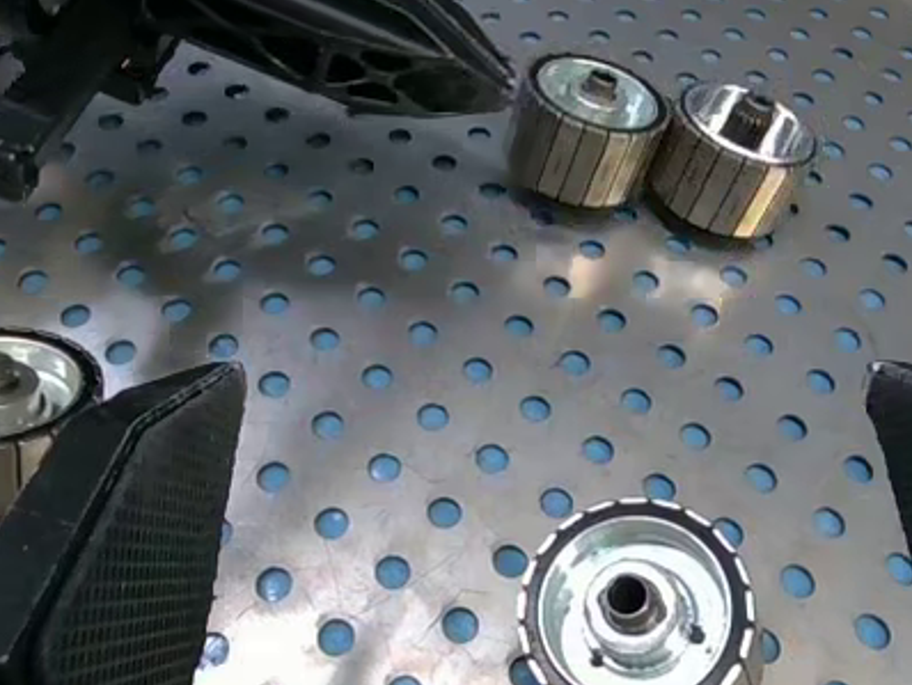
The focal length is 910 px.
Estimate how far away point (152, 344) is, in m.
0.198
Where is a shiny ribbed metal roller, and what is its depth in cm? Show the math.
Location: (587, 115)
Edge pixels: (561, 203), (607, 63)
Apparent size = sqrt((607 - 561)**2 + (203 - 63)**2) = 147 px
Real size ~ 3.7 cm
Depth = focal length * real size / apparent size = 910 * 3.7 / 147 = 22.9 cm
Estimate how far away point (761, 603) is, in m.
0.169
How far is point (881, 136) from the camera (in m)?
0.260
